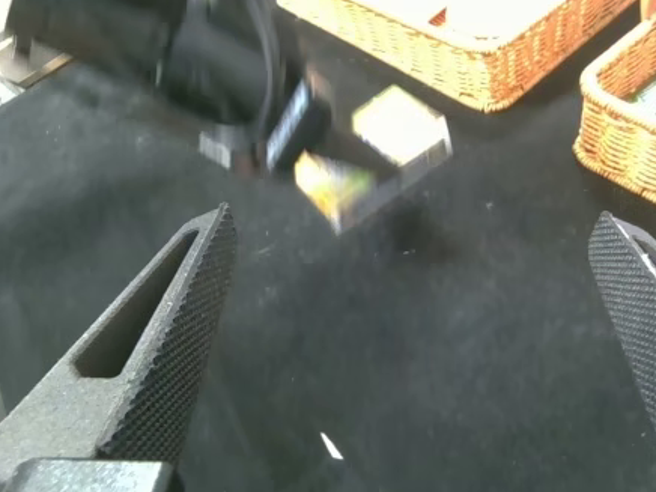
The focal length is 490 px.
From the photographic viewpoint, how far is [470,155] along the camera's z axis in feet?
1.318

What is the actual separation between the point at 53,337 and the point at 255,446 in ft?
0.740

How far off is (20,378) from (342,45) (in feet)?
1.481

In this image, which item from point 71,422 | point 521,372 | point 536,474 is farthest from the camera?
point 521,372

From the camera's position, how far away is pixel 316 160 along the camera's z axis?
27.5cm

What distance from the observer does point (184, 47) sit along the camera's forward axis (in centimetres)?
24.2

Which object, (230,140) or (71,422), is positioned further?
(230,140)

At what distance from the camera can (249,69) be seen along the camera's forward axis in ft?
0.835

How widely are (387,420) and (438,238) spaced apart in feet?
0.456

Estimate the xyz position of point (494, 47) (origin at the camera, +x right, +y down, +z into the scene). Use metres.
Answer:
(0.130, -0.156, 0.372)

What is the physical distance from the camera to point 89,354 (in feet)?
0.279

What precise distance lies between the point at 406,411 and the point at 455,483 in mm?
50

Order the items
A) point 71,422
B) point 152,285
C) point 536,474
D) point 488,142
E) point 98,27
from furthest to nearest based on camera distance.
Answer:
point 488,142 → point 536,474 → point 98,27 → point 152,285 → point 71,422

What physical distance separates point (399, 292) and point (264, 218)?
0.150 meters

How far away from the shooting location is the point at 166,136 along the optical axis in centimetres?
55.8

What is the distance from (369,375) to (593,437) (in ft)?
0.452

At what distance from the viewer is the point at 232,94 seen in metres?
0.256

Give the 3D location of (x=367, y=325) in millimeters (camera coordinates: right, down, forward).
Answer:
(29, 56, 343)

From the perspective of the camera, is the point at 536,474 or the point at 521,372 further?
the point at 521,372

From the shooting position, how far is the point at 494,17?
0.482 meters

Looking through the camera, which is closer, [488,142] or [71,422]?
[71,422]

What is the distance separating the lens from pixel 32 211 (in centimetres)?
55.6

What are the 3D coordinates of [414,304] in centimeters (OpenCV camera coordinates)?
(6.1, 4.1, 34.0)
